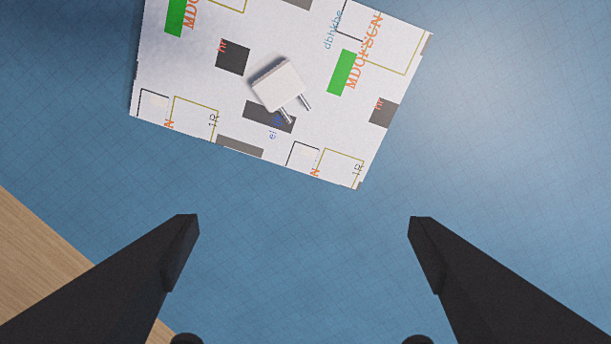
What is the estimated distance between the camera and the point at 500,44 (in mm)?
275

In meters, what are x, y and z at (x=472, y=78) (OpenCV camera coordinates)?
(0.139, -0.078, 0.286)

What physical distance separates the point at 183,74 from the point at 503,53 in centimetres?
26.0

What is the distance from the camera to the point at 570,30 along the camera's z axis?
0.269 metres

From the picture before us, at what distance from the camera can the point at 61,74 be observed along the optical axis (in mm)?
291

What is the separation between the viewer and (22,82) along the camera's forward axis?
295 millimetres

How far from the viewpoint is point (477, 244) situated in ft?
1.168

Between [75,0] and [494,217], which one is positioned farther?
[494,217]

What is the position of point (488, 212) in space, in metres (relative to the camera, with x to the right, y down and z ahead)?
(0.182, 0.040, 0.340)

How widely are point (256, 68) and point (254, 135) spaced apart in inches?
2.23

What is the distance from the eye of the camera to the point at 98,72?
0.290 metres

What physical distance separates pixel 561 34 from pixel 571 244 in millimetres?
213

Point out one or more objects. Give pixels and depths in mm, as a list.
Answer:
- charger [281, 88]: 268 mm
- book [250, 39]: 266 mm

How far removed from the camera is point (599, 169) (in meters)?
0.318

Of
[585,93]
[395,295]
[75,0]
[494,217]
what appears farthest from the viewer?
[395,295]

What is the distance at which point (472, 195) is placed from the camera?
1.090 ft

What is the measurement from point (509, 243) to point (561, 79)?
0.544 feet

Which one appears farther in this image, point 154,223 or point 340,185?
point 154,223
